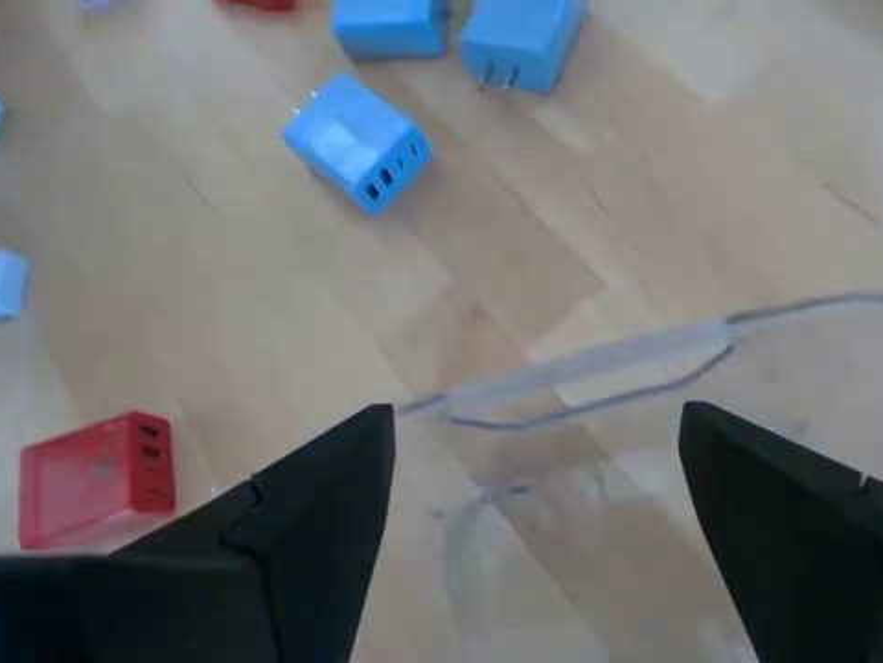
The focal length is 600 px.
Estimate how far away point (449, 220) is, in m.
0.28
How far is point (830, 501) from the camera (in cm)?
6.8
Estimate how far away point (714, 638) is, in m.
0.21
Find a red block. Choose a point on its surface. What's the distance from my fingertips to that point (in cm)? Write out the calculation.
Where the fingertips would meet: at (547, 430), depth: about 10.9 cm
Red block: at (96, 472), depth: about 25.3 cm
Forward = object depth - fingertip depth = 25.3 - 10.9 = 14.4 cm
Right of the fingertips: about -17.8 cm
Down from the fingertips: about 4.3 cm
Straight-line distance = sqrt(forward^2 + right^2 + down^2) = sqrt(14.4^2 + (-17.8)^2 + 4.3^2) = 23.3 cm
